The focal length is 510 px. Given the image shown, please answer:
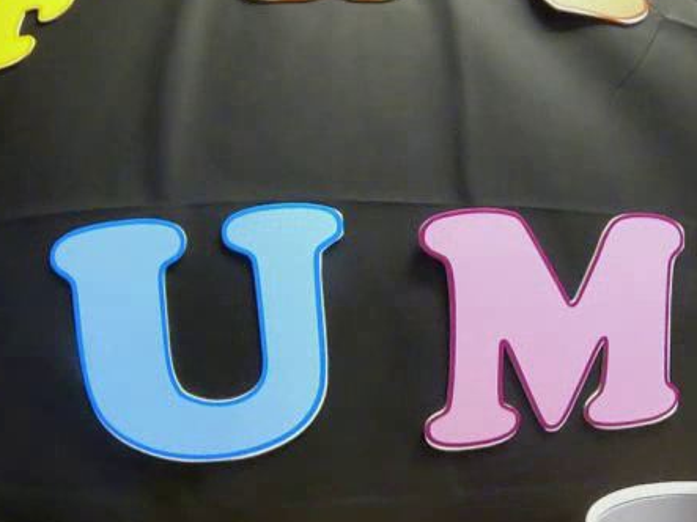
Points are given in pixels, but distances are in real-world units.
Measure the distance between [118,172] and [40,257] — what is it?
140mm

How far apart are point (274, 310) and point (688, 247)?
19.51 inches

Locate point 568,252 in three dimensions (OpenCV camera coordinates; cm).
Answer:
(23.6, -1.8, 50.8)

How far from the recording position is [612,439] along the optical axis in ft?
1.657

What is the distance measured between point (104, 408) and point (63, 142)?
1.154ft

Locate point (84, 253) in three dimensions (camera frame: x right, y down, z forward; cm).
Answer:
(-28.6, -2.0, 49.7)

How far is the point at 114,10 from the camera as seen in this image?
1.770 ft

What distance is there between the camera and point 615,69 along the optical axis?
0.543 meters

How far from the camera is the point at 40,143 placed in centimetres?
51.0

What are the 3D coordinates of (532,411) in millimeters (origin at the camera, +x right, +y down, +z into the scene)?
(203, 180, 501)

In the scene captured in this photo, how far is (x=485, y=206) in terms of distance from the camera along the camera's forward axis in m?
0.513

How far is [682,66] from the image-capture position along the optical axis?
1.802ft

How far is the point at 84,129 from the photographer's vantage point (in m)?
0.513

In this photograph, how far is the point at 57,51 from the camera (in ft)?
1.731

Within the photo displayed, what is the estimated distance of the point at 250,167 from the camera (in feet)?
1.698

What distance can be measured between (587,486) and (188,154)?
2.091 feet

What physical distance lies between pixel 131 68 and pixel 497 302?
1.698 ft

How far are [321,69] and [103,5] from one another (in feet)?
1.097
